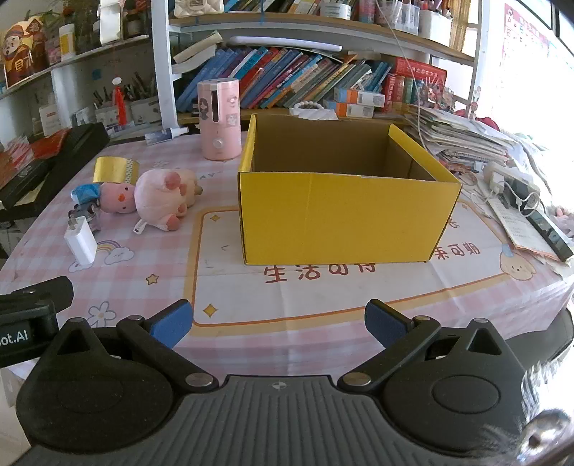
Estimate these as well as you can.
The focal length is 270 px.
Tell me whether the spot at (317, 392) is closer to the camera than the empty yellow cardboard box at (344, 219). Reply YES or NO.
YES
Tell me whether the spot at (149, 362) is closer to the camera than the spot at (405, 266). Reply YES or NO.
YES
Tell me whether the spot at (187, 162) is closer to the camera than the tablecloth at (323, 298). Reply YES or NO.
NO
